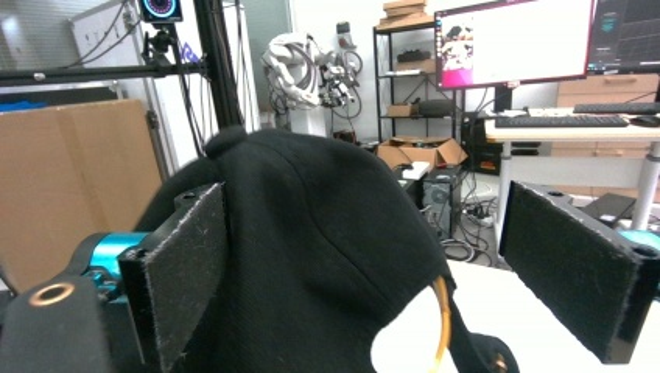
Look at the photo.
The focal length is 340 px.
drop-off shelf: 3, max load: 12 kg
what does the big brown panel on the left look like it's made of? Cardboard.
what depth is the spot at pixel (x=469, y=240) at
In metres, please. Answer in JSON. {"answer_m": 1.82}
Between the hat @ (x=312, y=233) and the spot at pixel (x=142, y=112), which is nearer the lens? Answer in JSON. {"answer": "hat @ (x=312, y=233)"}
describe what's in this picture A black cap-like fabric item sits between two dark gripper pads over a white surface, with a cluttered lab of shelves, boxes, cables and a desk with monitors behind it.
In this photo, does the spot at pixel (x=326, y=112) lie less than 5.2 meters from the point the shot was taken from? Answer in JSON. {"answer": true}
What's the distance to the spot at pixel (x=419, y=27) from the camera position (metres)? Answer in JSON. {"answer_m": 2.74}
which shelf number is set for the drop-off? The drop-off is set to shelf 3.
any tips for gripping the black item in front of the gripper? It looks like soft fabric, so pinch a fold of it between the pads and lift gently.
